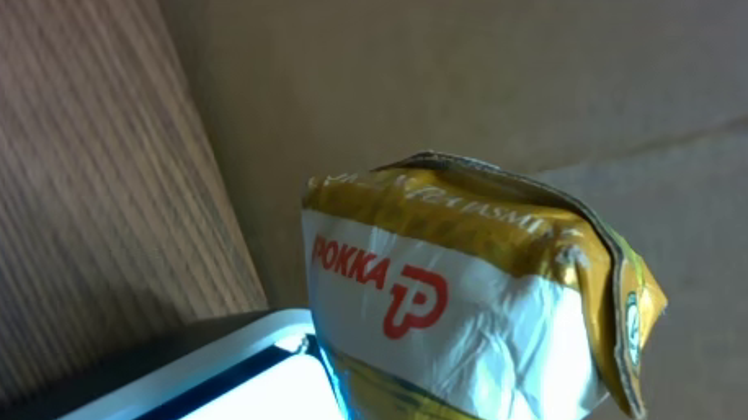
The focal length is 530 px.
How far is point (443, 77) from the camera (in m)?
0.203
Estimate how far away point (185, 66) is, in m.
0.238
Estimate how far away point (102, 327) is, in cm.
19.3
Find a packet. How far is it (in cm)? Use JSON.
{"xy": [490, 299], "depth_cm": 7.0}
